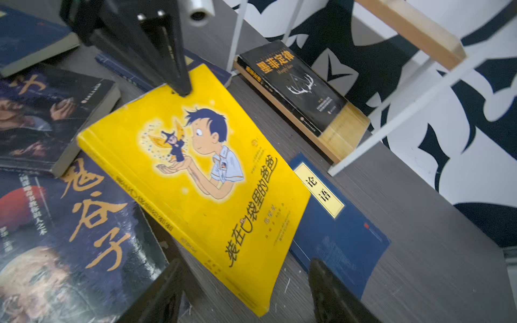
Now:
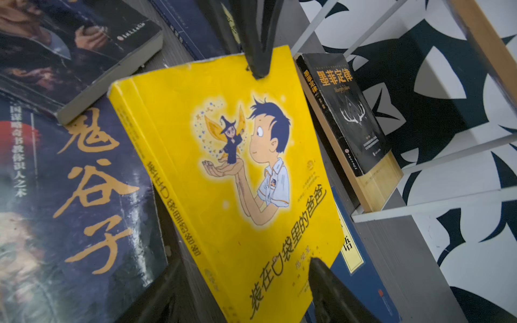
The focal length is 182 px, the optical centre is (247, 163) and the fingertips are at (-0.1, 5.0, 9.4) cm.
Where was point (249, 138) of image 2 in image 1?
[190, 139]
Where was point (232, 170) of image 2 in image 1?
[183, 165]
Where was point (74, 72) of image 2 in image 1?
[56, 138]
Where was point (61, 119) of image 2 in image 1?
[56, 173]
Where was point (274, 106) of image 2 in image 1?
[206, 110]
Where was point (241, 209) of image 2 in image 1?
[200, 190]
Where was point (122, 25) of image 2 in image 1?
[83, 91]
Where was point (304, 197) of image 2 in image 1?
[257, 168]
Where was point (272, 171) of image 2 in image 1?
[220, 157]
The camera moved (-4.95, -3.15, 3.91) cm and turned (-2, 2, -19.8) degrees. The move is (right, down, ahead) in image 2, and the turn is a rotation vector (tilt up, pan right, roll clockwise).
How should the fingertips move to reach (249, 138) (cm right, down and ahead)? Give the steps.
Same point in image 1: (190, 139)
Lens distortion: small
With the camera's turn undone = (190, 139) rotated by (2, -2, 19.8) degrees = (196, 113)
Parallax in x = 196 - 249 = -53 px
Pixels from centre = 196 - 247 = -51 px
Depth = (focal length * move right - pixels from centre * move ahead) / parallax = (182 * (-4.95) - (-51) * 3.91) / (-53) = (-900.9 - (-199.41)) / (-53) = -701.49 / (-53) = 13.2 cm
Right of the camera = (x - centre x) * depth / focal length = (249 - 247) * 13.2 / 182 = 0.1 cm
Down from the camera = (y - centre y) * depth / focal length = (138 - 163) * 13.2 / 182 = -1.8 cm
Offset = (right, down, depth) - fingertips = (0.1, -1.8, 13.2) - (-0.1, 5.0, 9.4) = (0.2, -6.8, 3.8) cm
Between the fingers? no
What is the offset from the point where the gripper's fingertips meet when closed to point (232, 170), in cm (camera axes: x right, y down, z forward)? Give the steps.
Same point in image 1: (183, 165)
Lens distortion: small
With the camera's turn undone = (183, 165) rotated by (2, -2, 19.8) degrees = (180, 136)
Parallax in x = 180 - 232 = -52 px
Pixels from centre = 180 - 247 = -67 px
Depth = (focal length * move right - pixels from centre * move ahead) / parallax = (182 * (-4.95) - (-67) * 3.91) / (-52) = (-900.9 - (-261.97)) / (-52) = -638.93 / (-52) = 12.3 cm
Right of the camera = (x - centre x) * depth / focal length = (232 - 247) * 12.3 / 182 = -1.0 cm
Down from the camera = (y - centre y) * depth / focal length = (170 - 163) * 12.3 / 182 = 0.5 cm
Offset = (right, down, depth) - fingertips = (-1.0, 0.5, 12.3) - (-0.1, 5.0, 9.4) = (-0.9, -4.5, 2.9) cm
Between the fingers? no
